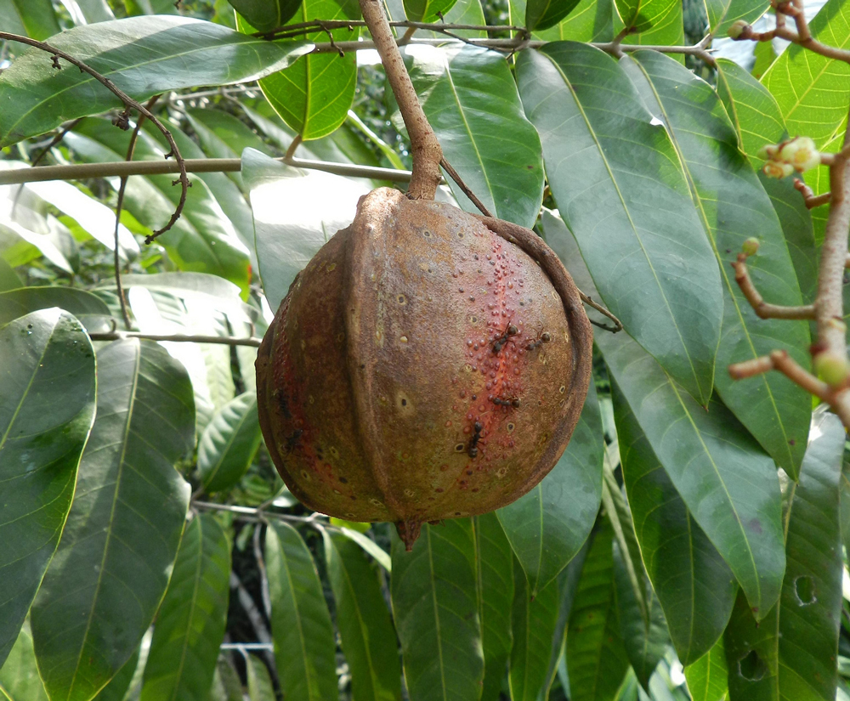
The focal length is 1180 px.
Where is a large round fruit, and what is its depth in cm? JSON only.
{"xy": [422, 366], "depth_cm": 28.1}
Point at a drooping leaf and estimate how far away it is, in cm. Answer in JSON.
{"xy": [729, 231], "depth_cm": 37.3}
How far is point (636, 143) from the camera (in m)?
0.369
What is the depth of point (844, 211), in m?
0.241
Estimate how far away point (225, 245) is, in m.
0.558
